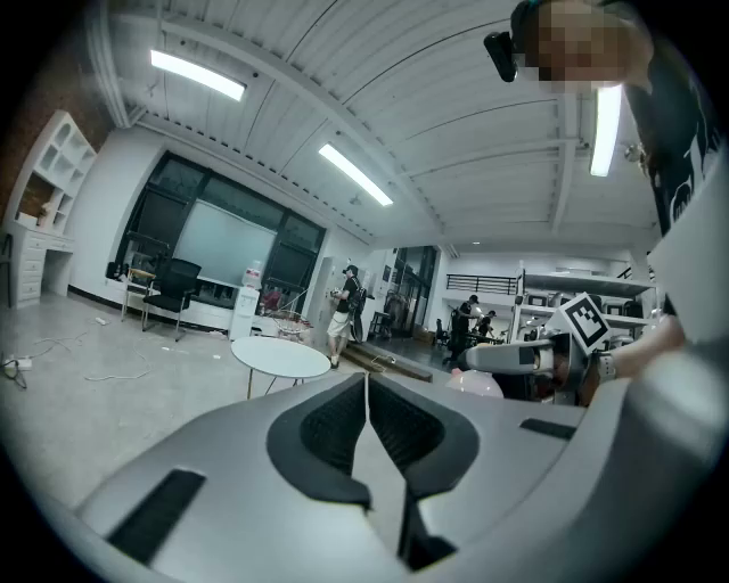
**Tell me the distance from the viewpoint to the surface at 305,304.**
3.40 metres.

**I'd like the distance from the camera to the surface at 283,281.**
3.20 metres.

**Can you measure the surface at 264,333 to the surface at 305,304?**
0.98 metres.

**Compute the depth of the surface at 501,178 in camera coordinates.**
1.54 metres.

